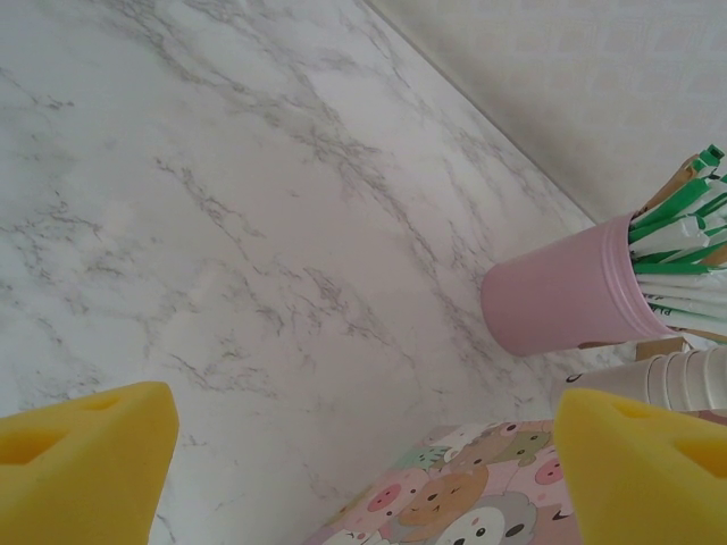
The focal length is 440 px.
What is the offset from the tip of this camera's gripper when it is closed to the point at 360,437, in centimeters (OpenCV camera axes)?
(-0.2, 10.3, 25.7)

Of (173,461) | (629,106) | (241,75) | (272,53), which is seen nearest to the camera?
(173,461)

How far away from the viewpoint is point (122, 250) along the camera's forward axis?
29.9 centimetres

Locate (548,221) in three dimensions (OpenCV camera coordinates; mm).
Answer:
(244, -65, 578)

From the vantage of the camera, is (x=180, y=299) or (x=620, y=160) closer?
(x=180, y=299)

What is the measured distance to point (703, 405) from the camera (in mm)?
350

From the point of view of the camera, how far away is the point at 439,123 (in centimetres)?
51.6

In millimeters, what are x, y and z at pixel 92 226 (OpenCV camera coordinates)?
(-180, -30, 293)

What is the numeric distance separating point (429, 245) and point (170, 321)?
0.257 m

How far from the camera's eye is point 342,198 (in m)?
0.411

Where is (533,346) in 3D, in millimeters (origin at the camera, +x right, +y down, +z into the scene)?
(174, 76, 447)

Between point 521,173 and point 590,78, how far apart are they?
130 mm

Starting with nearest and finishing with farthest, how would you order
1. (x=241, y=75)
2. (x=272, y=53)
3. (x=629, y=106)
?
(x=241, y=75)
(x=272, y=53)
(x=629, y=106)

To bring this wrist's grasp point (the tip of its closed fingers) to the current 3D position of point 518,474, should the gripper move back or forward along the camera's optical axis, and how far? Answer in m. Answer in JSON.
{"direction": "forward", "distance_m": 0.154}

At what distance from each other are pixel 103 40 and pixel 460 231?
1.193 ft

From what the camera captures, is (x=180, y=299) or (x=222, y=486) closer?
(x=222, y=486)

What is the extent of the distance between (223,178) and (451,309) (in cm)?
24.6

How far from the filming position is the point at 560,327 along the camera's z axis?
40.6 centimetres

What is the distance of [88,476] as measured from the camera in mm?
67

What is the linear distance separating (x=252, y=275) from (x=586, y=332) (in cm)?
29.3

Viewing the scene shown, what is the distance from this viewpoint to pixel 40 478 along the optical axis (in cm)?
5.8

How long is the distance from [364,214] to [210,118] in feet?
0.511

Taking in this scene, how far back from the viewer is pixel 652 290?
33.3cm

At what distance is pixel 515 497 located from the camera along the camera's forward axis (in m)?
0.230

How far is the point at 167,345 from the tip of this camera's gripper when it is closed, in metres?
0.242

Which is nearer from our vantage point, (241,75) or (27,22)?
(27,22)

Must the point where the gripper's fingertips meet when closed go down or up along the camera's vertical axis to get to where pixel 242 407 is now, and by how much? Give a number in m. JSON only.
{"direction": "down", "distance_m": 0.066}
